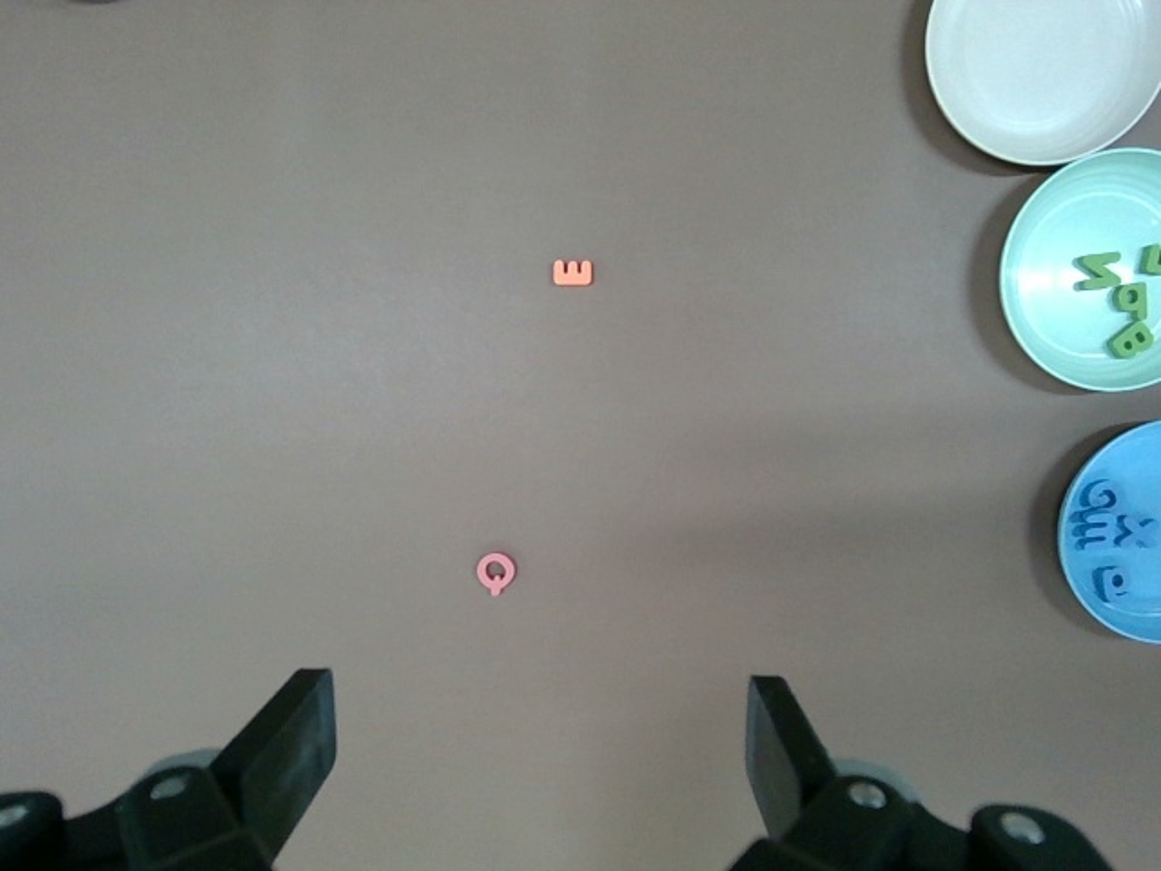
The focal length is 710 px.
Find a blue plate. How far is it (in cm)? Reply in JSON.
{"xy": [1111, 512], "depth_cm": 61.3}
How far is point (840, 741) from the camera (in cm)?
64.5
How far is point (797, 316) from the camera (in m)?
0.610
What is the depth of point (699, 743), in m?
0.647
